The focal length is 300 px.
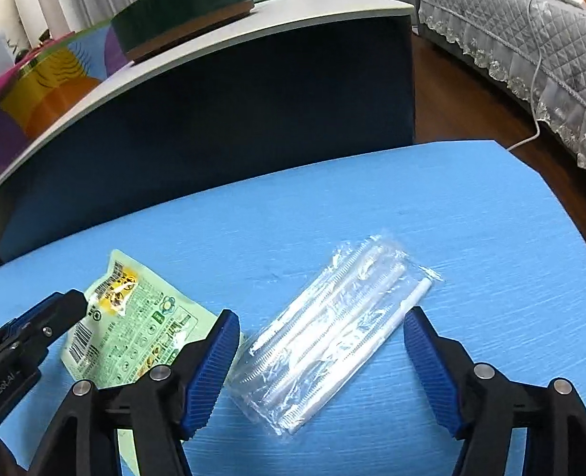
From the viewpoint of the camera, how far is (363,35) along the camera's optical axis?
0.435ft

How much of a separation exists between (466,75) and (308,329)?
4.122ft

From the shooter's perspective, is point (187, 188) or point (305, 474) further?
point (187, 188)

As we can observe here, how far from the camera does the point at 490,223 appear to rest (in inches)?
5.30

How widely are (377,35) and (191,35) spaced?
160 millimetres

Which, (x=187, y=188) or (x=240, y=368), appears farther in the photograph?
(x=187, y=188)

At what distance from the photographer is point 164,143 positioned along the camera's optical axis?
0.599 feet

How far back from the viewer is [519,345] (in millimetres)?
93

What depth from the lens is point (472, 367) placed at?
0.07 meters

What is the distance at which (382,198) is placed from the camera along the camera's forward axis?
16.4cm

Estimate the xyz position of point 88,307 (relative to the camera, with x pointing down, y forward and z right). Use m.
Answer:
(0.044, 0.156, -0.136)

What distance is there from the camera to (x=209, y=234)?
18.1 cm

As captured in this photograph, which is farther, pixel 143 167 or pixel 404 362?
pixel 143 167

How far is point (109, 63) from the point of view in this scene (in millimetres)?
252

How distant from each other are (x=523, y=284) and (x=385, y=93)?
0.443 feet

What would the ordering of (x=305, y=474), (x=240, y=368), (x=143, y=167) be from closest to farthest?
(x=305, y=474)
(x=240, y=368)
(x=143, y=167)

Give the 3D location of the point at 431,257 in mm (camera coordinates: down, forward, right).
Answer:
(9, 133, 68)

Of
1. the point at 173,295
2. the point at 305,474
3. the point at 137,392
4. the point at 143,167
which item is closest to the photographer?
the point at 137,392

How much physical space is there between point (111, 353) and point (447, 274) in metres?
0.19

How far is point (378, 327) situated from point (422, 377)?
0.03m

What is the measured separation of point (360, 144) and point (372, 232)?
7.2cm

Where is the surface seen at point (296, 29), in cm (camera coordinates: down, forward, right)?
(-11.4, 13.2, -0.1)

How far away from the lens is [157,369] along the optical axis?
7.5 cm
